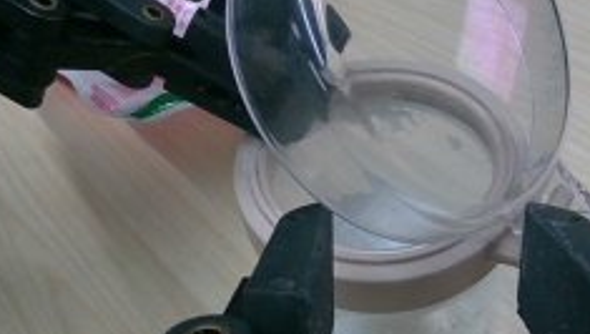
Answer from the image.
Q1. Distance of the surface at column 264, row 61 from camera < 6cm?
[1] No [2] Yes
A1. 1

Q2. In this picture, how far from the camera is the surface at column 81, row 317?
[1] 114.4cm [2] 23.7cm [3] 52.0cm
A2. 2

Q3. Is the surface at column 89, row 119 farther from the camera than the surface at column 259, row 89?
[1] Yes [2] No
A3. 1

Q4. Let me know the depth of the surface at column 541, row 292.
[1] 5.1cm [2] 8.8cm
A4. 2

Q5. From this vantage point, how far off is the surface at column 455, row 282?
[1] 1.7cm [2] 3.3cm [3] 6.5cm [4] 12.9cm
A5. 4

Q6. Depth of the surface at column 182, row 312 from the viewer?
[1] 13.6cm [2] 23.0cm
A6. 2

Q7. In three-dimensional space, how far apart are the surface at column 455, row 282 and the surface at column 541, row 292?
[1] 7.6cm [2] 4.2cm
A7. 2

